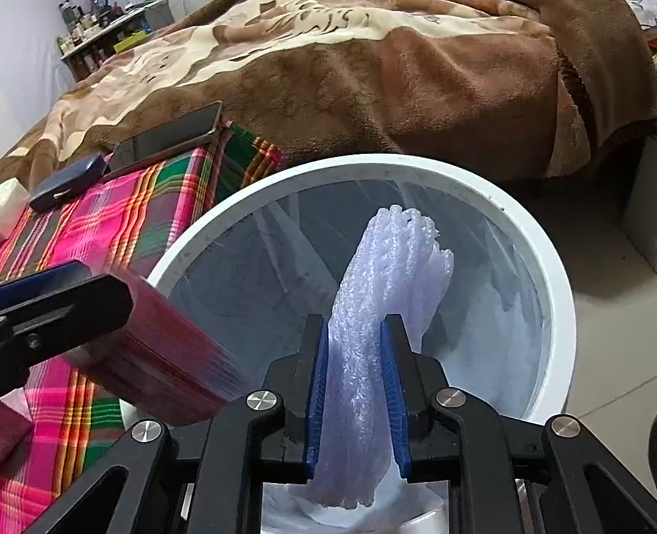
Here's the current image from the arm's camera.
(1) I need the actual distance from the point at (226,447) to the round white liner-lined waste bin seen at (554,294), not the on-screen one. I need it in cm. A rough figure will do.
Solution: 15 cm.
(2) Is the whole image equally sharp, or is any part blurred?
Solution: Mostly sharp, with motion blur at left
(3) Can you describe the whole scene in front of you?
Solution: A gripper with black arms and blue pads is holding a bunched piece of pale, bubbly packing material over a round white bin with a clear liner. To the left, a second gripper holds a blurred reddish, see-through object above a bright plaid cloth, where a dark phone-like device lies. Behind the bin is a bed or similar surface covered with a brown and cream blanket.
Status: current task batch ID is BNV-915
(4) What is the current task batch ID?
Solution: The current task batch ID is BNV-915.
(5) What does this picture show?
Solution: It shows a black gripper with blue pads holding pale packing material over a lined white bin, beside a plaid cloth and a brown blanket.
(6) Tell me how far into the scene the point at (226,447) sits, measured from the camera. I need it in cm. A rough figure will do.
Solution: 7 cm.
